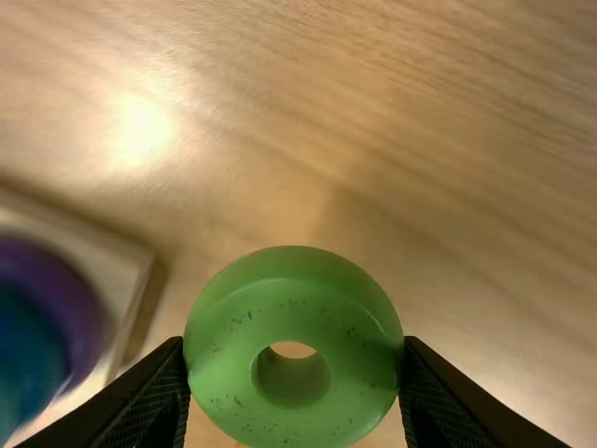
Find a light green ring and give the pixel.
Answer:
[232,322]

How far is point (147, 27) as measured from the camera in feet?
0.414

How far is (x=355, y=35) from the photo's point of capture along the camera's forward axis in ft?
0.401

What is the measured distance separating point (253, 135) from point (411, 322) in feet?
0.352

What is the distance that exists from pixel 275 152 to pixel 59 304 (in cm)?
9.7

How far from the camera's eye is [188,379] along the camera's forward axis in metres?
0.084

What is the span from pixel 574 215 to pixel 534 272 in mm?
27

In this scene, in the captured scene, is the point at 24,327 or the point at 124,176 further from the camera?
the point at 124,176

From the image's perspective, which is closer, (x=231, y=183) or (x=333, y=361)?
(x=333, y=361)

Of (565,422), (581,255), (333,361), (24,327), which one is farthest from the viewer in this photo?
(565,422)

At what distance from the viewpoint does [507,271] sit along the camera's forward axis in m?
0.151

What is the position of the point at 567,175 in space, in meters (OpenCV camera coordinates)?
(0.103, -0.019, 0.134)

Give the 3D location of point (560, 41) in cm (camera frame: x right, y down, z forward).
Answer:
(8.8, -6.1, 11.8)

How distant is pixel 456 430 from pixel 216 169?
4.58 inches

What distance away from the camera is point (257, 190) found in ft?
0.479

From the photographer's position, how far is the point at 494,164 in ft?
0.442

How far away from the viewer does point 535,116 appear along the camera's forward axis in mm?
127

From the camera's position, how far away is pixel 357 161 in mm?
138
